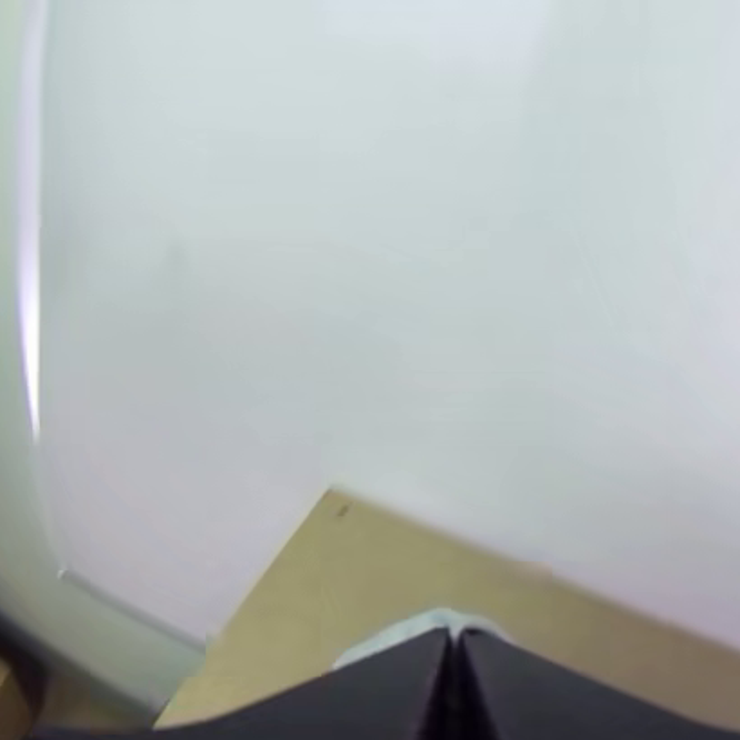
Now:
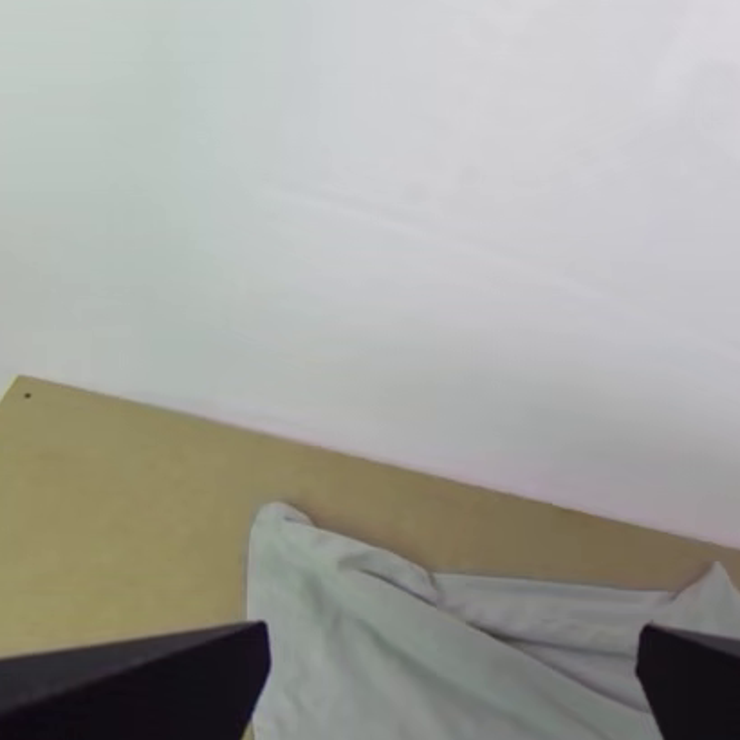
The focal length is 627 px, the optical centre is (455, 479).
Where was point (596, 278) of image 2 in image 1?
out of view
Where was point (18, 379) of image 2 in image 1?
[331, 492]
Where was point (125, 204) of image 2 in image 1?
[501, 327]
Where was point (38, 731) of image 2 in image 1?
on the gripper
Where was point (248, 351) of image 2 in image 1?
[609, 508]
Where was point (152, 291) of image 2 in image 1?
[515, 428]
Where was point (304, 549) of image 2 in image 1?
hidden
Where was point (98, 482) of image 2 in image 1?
[427, 628]
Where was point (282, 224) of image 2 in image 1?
[676, 381]
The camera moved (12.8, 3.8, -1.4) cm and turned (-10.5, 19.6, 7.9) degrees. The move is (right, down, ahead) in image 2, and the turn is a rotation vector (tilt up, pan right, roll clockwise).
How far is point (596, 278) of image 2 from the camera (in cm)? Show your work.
In image 1: out of view, so can't triangulate
Depth: about 50.5 cm
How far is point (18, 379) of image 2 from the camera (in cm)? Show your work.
In image 1: (331, 492)
Lens distortion: too large to triangulate
Depth: about 48.7 cm
